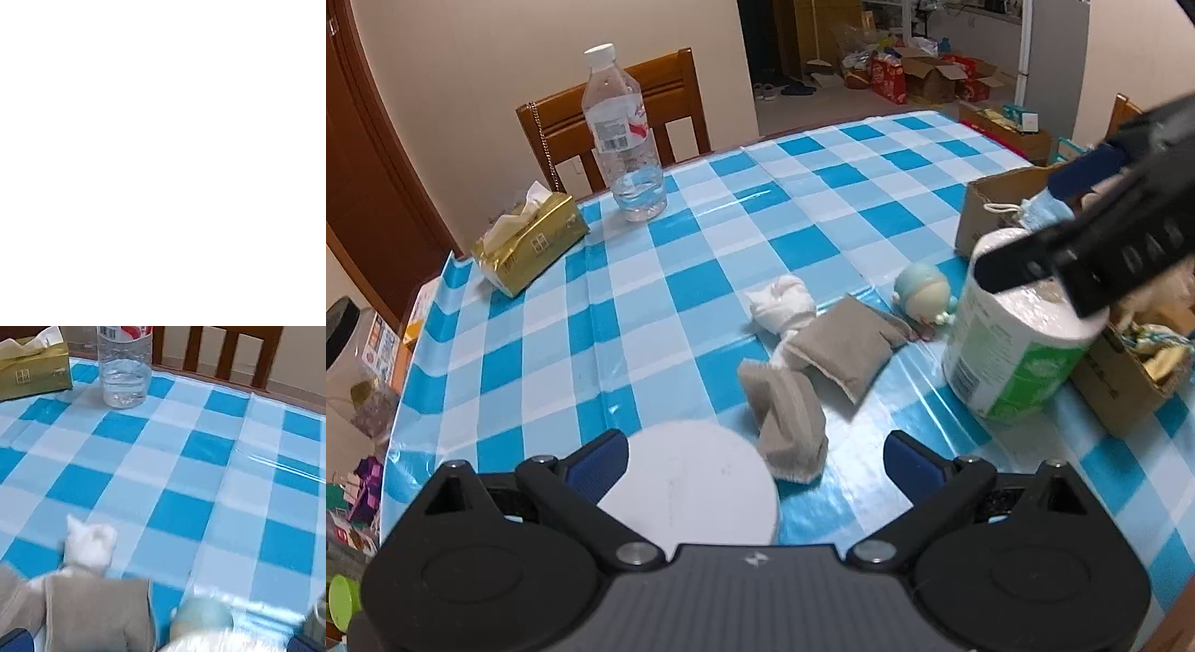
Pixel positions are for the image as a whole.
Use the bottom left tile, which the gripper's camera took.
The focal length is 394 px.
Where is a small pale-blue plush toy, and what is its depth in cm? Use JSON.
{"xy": [202, 614], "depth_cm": 26.7}
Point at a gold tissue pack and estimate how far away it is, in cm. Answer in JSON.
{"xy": [22, 372], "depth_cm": 46.1}
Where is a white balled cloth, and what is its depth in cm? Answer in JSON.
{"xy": [91, 545], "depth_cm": 30.8}
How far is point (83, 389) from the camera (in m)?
0.506
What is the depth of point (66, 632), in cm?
27.2
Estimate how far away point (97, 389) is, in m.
0.508
